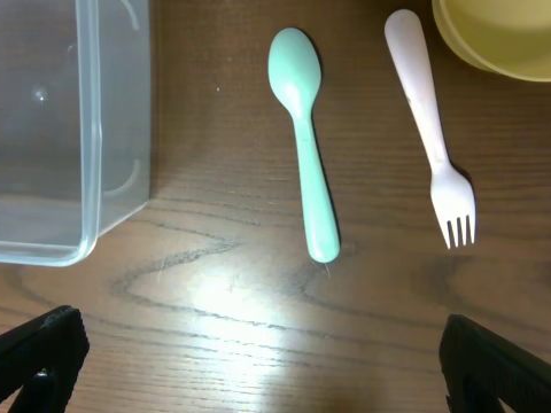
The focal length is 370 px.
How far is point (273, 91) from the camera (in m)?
0.25
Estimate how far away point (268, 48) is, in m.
0.25
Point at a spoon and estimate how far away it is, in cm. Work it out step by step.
Position in the image: (295, 72)
Edges: (289, 27), (315, 259)
Size in pixels = √((315 - 289)² + (259 - 27)²) = 233 px
Physical size ≈ 15.7 cm
Depth = focal length × physical size / size in pixels = 370 × 15.7 / 233 = 24.9 cm
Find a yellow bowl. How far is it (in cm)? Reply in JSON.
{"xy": [540, 40], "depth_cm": 22.5}
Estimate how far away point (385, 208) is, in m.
0.26
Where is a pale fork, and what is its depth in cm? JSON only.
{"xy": [452, 195], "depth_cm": 24.1}
